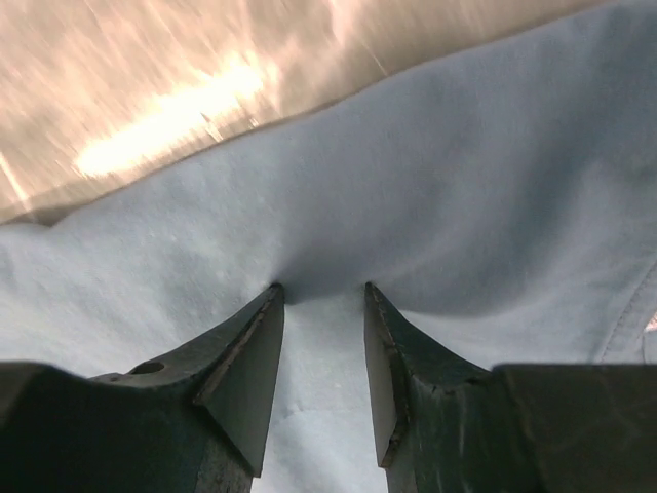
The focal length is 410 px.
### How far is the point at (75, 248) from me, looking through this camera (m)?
I'd estimate 0.142 m.

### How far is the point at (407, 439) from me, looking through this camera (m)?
I'd estimate 0.057 m.

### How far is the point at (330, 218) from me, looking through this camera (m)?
I'd estimate 0.132 m.

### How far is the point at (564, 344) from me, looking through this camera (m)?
I'd estimate 0.153 m.

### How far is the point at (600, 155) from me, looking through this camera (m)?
I'd estimate 0.119 m.

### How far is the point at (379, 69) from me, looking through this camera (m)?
I'd estimate 0.113 m.

